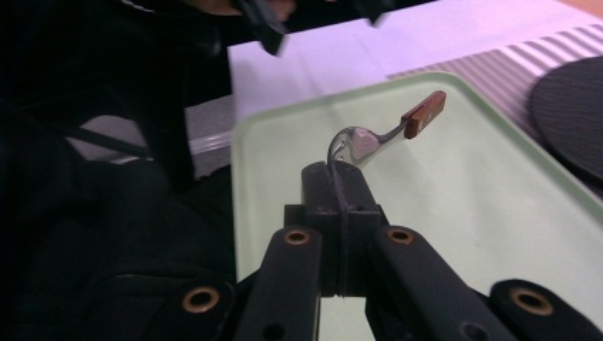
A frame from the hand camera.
<question>Which of these is closer to the viewer: the spot at (174, 107) or the spot at (157, 53)?</question>
<answer>The spot at (157, 53).</answer>
<question>What's the distance from my viewpoint to the spot at (280, 253)? No need to be exact.</question>
<answer>7 centimeters.</answer>
<question>Could you work out the distance between the spot at (174, 107) and the spot at (475, 104)? No need to be exact.</question>
<answer>43 centimeters.</answer>
<question>I'd like the distance from the camera to the spot at (154, 19). No need to be exact.</question>
<answer>38 centimeters.</answer>
